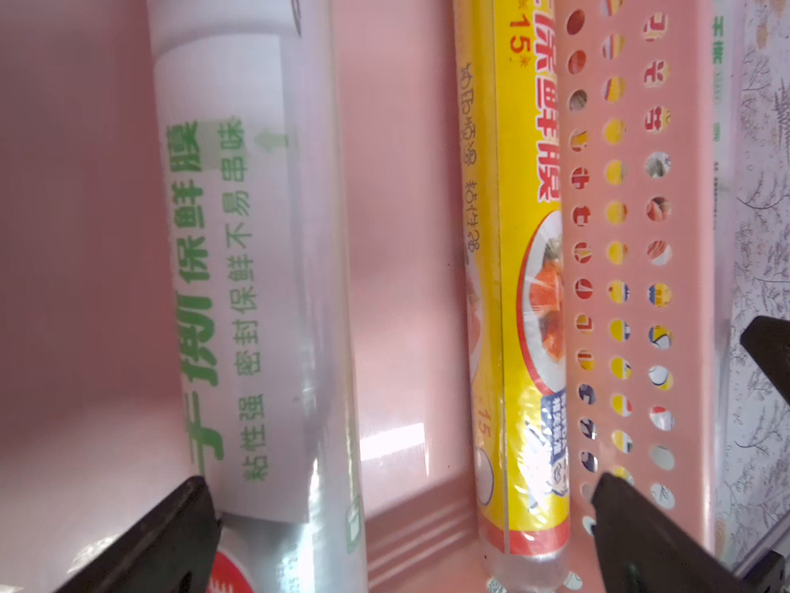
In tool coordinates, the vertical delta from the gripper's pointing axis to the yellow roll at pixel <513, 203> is 3.8 cm up.
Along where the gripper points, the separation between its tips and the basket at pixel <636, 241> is 7.7 cm.
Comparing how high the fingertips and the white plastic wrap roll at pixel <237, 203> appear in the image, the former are lower.
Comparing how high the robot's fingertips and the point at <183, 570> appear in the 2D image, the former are higher.
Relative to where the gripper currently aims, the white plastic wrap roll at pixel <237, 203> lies 3.8 cm left and 5.9 cm up.
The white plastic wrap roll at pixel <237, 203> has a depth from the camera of 8.7 cm.
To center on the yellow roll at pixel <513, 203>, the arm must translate right.
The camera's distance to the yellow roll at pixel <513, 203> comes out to 15.3 cm.
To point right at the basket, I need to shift 8.6 cm right and 2.6 cm up.
